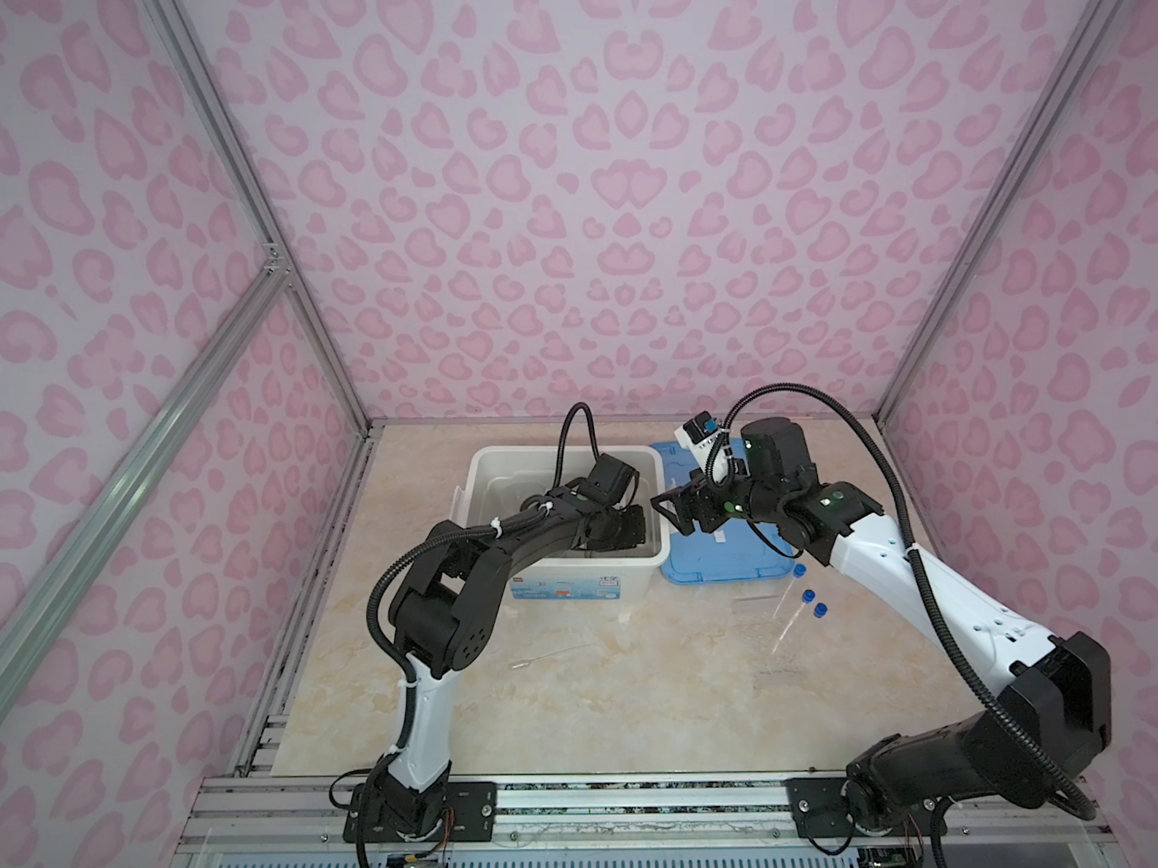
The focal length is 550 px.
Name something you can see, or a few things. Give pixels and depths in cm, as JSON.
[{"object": "clear plastic pipette", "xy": [519, 664], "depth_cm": 88.0}, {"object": "aluminium base rail", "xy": [264, 818], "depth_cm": 76.2}, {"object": "clear plastic bag", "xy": [767, 672], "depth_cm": 84.3}]
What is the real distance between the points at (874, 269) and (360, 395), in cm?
106.9
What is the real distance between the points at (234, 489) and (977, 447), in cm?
126.6
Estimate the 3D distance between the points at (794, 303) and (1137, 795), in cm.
87.0
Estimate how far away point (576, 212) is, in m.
0.92
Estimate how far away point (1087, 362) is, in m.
0.77
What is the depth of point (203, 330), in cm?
79.3
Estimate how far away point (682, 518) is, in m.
0.71
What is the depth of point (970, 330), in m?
1.00
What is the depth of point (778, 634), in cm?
89.9
